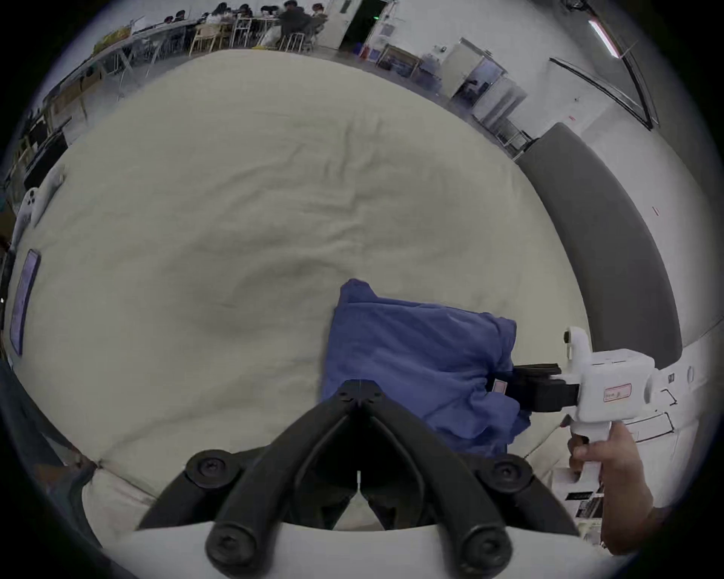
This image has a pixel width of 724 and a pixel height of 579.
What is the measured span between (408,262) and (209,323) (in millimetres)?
236

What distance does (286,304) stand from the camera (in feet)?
0.644

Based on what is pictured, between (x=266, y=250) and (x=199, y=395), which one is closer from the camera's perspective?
(x=199, y=395)

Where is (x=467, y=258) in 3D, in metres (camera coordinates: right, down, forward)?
(0.176, -0.053, 0.326)

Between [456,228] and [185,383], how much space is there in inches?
16.93

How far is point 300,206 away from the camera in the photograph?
0.785 ft

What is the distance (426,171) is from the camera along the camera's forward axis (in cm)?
38.5

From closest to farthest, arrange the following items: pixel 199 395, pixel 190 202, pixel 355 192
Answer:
pixel 199 395
pixel 190 202
pixel 355 192

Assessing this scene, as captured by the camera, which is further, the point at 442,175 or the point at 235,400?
the point at 442,175

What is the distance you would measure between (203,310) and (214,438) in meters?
0.115

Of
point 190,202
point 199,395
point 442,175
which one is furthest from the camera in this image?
point 442,175

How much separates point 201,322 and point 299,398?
0.112m

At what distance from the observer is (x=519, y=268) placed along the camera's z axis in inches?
15.83

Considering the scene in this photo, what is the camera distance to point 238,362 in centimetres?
16.0

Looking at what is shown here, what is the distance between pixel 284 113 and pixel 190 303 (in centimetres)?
38.9

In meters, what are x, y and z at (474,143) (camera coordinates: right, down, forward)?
(0.479, -0.629, 0.691)

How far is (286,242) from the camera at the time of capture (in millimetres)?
216

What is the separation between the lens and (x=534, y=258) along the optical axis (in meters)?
0.480

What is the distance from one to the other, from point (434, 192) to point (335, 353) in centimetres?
33.7

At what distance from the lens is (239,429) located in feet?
0.453

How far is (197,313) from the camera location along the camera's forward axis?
0.516 feet

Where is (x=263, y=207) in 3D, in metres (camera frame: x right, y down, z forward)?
(-0.115, -0.097, 0.220)
